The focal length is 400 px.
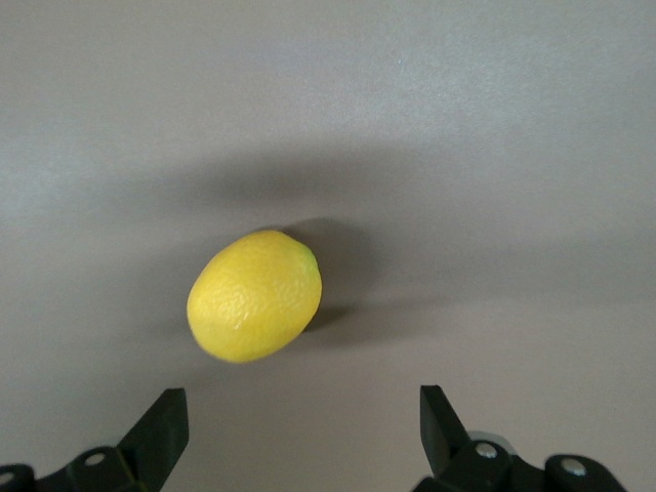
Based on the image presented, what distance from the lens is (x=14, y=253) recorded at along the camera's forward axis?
26.8 cm

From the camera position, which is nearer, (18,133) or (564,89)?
(564,89)

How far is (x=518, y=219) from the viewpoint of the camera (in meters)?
0.236

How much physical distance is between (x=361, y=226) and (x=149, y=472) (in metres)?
0.167

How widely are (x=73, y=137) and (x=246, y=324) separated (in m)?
0.164

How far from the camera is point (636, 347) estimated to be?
25.1 cm

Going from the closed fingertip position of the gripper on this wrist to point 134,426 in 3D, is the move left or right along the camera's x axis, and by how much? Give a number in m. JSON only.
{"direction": "left", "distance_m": 0.048}

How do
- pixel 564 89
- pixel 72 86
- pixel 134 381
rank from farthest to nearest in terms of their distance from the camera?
pixel 134 381 > pixel 72 86 > pixel 564 89

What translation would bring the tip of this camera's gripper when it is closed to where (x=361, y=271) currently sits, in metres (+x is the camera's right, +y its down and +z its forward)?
(0.030, -0.045, 0.089)

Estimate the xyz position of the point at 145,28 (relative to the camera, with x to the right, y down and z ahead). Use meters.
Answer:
(-0.106, -0.125, 0.224)

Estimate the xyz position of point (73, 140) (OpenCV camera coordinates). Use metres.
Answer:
(-0.160, -0.066, 0.244)

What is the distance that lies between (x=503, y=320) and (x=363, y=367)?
9.7cm

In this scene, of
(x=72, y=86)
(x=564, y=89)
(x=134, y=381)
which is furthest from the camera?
(x=134, y=381)

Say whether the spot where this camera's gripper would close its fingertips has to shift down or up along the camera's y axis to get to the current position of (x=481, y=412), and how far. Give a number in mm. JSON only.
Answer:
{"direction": "down", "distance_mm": 54}

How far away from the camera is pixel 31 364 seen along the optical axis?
11.45 inches

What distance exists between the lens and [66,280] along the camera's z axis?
27.0 centimetres

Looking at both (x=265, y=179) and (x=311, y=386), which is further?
(x=311, y=386)

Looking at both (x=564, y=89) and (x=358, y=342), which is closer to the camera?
(x=564, y=89)

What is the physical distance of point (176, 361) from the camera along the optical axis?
0.280 meters

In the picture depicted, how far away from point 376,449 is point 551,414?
0.405 feet

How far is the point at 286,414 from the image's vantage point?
0.285m

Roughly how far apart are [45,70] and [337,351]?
250 mm

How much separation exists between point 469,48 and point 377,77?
0.169 feet

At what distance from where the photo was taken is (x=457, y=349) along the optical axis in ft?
0.856

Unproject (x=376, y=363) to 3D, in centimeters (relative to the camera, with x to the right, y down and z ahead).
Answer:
(3.1, 7.8, 26.8)

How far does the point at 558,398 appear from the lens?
0.867ft

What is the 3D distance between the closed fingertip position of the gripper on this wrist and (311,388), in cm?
12.0
